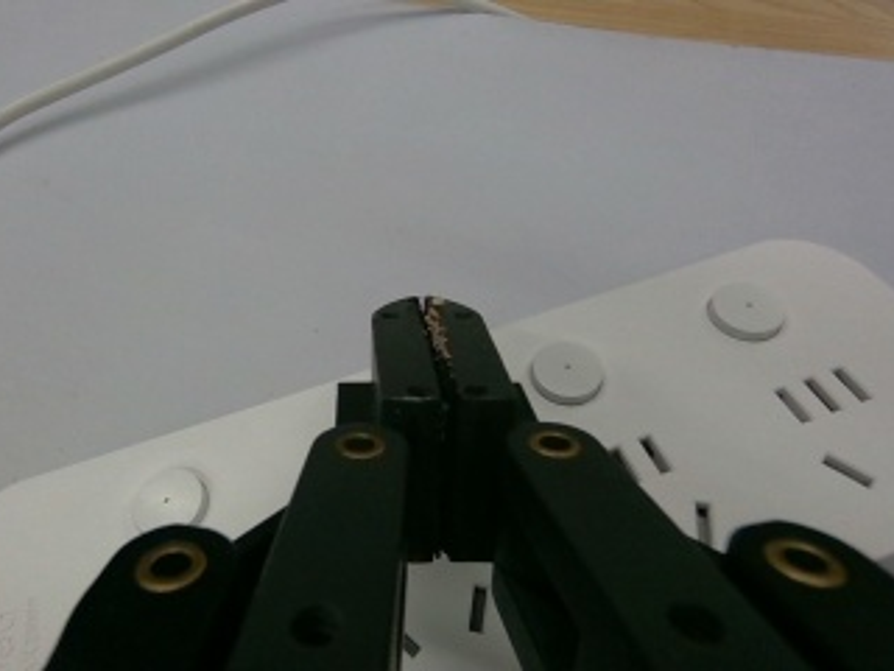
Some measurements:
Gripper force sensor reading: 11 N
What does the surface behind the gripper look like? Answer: It is a plain, pale grey-white surface with a light wood-coloured area at the top right.
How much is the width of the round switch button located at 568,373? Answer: roughly 14mm
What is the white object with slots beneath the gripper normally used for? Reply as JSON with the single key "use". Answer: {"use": "supplying electricity to several plugged-in devices"}
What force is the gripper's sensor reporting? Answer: The gripper's force sensor is reporting 11 N.
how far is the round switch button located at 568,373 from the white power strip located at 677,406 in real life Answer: It comes to 21mm.
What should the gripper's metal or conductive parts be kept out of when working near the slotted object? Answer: its slots
